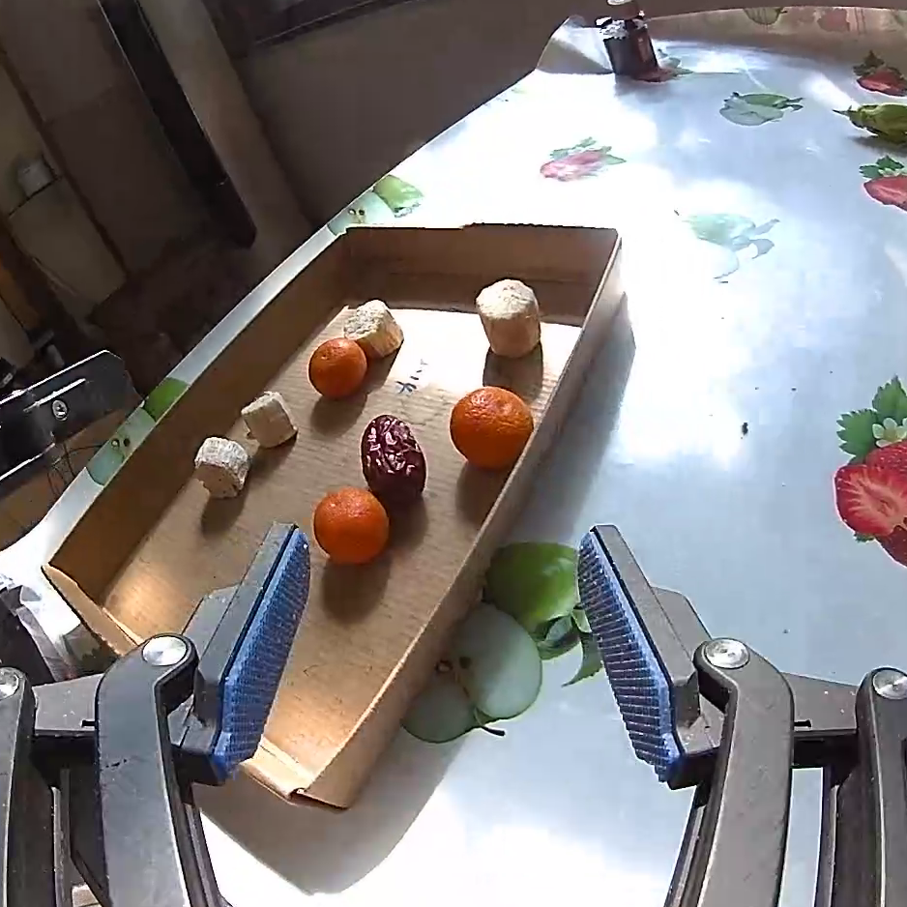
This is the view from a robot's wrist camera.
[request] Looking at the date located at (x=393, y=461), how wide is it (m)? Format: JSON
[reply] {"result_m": 0.028}
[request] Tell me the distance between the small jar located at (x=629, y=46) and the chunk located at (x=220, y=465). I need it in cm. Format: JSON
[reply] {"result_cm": 61.5}
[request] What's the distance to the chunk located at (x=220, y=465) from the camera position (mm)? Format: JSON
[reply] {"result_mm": 288}
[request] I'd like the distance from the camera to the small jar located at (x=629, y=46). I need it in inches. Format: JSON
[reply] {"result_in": 22.9}
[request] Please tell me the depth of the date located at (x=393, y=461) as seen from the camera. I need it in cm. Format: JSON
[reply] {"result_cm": 24.9}
